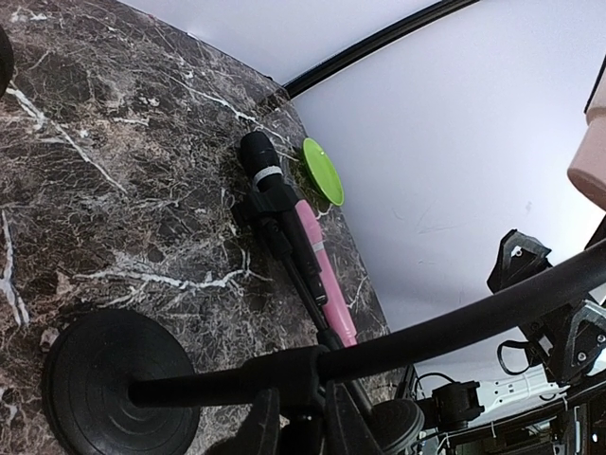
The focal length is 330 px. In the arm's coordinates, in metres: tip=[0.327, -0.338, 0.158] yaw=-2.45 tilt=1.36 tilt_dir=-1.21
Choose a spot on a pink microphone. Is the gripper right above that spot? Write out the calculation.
Pink microphone: at (337, 315)
Where the gripper would land: (113, 413)
Offset right in the image ≈ 0.261 m
Offset up in the image ≈ 0.184 m
Image right, in the arm's axes = (cos(yaw), sin(yaw)) = (cos(-2.45), sin(-2.45)) = (-0.770, -0.638)
Image up, in the arm's axes = (-sin(yaw), cos(yaw)) = (0.638, -0.770)
Move = offset right × image right + offset up × image up = 0.261 × (-0.770, -0.638) + 0.184 × (0.638, -0.770) = (-0.084, -0.308) m
Target = tip + move = (0.327, -0.338) + (-0.084, -0.308) = (0.243, -0.646) m
Distance to move = √((-0.084)² + (-0.308)²) = 0.319 m
Lined up (within 0.02 m)? 0.319 ≥ 0.02, so no
